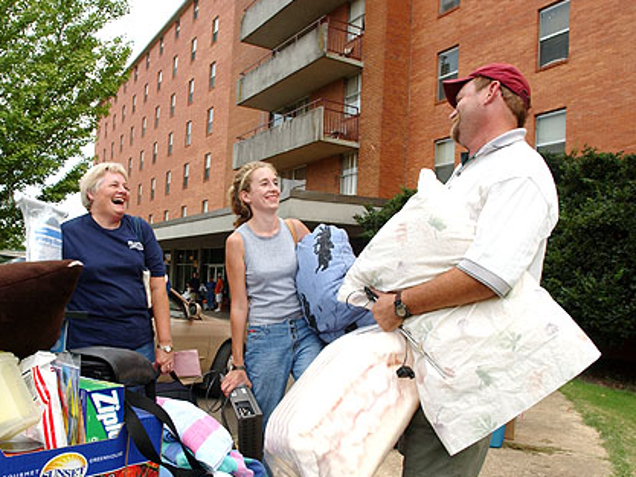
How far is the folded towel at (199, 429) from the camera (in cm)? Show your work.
Endpoints: (157, 397), (223, 462)
Physical span ~ 27.2 cm
Span in the image = sqrt((223 - 157)**2 + (462 - 397)**2) = 93 px
Focal length ~ 550 px
Depth = focal length * physical span / span in the image = 550 * 27.2 / 93 = 160.9 cm
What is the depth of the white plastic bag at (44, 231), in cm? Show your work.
Endpoints: (28, 195), (28, 261)
Physical span ~ 23.8 cm
Span in the image = 261 - 195 = 66 px
Depth = focal length * physical span / span in the image = 550 * 23.8 / 66 = 198.3 cm
